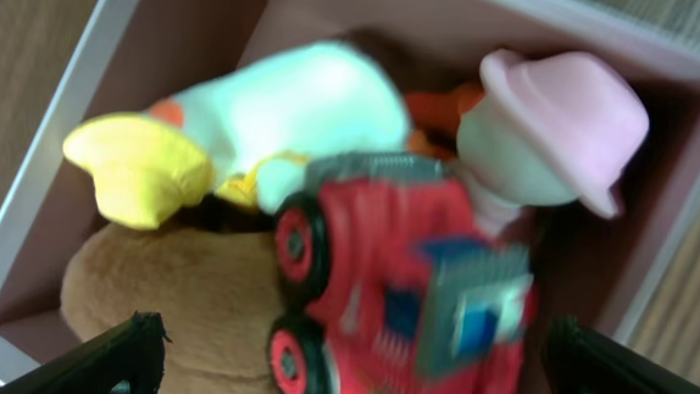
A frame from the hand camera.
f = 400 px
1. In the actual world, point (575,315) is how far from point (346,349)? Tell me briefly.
Just about 7.5 cm.
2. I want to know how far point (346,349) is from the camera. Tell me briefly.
Approximately 11.8 cm.
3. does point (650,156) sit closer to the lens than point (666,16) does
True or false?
true
